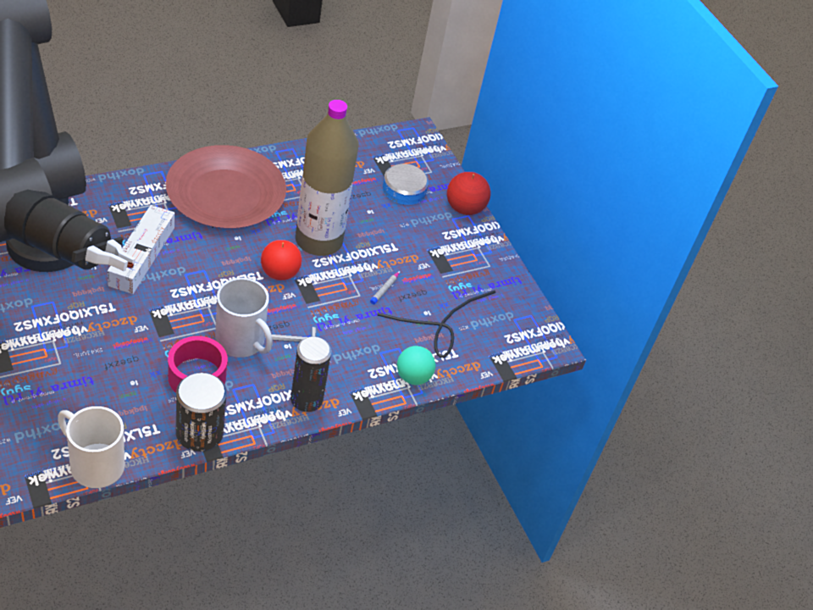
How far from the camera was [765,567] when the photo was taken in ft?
9.134

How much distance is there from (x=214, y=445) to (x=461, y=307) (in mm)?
527

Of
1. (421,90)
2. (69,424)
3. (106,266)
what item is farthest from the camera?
(421,90)

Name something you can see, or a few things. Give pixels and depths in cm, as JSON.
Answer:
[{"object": "pen", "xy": [384, 288], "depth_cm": 211.9}, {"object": "ball", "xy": [416, 365], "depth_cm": 195.6}]

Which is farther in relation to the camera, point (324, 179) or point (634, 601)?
point (634, 601)

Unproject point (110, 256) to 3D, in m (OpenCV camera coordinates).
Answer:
(-0.406, -0.067, 1.650)

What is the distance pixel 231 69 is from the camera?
3.678 metres

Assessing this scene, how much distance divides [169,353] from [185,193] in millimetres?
409

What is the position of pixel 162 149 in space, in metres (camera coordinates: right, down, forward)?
(-0.691, -0.439, 3.396)

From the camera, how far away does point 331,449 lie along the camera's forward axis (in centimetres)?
281.5

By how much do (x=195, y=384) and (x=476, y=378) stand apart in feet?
1.617

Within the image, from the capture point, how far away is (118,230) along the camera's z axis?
6.984 feet

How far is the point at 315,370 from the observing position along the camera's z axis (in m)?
1.846

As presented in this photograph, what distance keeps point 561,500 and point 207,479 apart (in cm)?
79.5

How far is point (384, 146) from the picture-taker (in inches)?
93.87

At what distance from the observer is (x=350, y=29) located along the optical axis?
390.4 cm

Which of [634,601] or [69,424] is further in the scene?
[634,601]

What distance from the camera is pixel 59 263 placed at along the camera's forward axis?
6.656 ft
